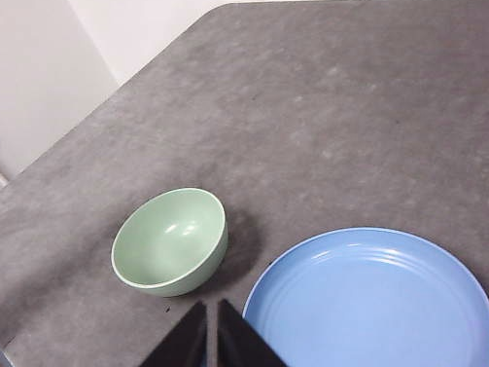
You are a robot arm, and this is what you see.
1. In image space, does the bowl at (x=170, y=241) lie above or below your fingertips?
The bowl at (x=170, y=241) appears above the fingertips in the picture.
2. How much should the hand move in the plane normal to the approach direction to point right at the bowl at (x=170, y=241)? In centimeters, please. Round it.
Move 5cm left and 16cm down.
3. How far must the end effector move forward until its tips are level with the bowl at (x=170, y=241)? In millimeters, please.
The bowl at (x=170, y=241): 378mm.
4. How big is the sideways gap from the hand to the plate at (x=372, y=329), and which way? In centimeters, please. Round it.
14cm right, approximately.
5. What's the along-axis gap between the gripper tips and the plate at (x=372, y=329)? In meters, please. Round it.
Close to 0.21m.
